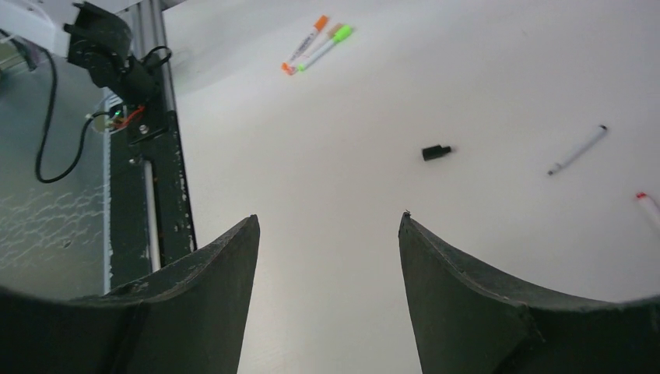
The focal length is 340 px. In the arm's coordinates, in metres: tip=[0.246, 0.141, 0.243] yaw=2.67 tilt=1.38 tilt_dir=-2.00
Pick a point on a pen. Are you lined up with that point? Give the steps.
Pen: at (601, 130)
Going straight down, the gripper lands at: (378, 304)
Offset right in the picture ≈ 0.266 m
Offset up in the picture ≈ 0.177 m
Picture right, in the arm's axes = (cos(yaw), sin(yaw)) = (cos(2.67), sin(2.67)) = (-0.891, 0.454)
Picture up, in the arm's axes = (-sin(yaw), cos(yaw)) = (-0.454, -0.891)
Move = offset right · picture right + offset up · picture up = 0.266 · (-0.891, 0.454) + 0.177 · (-0.454, -0.891) = (-0.317, -0.037) m
Target = tip + move = (0.246, 0.141) + (-0.317, -0.037) = (-0.071, 0.104) m
Distance to move = √((-0.317)² + (-0.037)²) = 0.319 m
Lined up (within 0.02 m)? 0.319 ≥ 0.02, so no
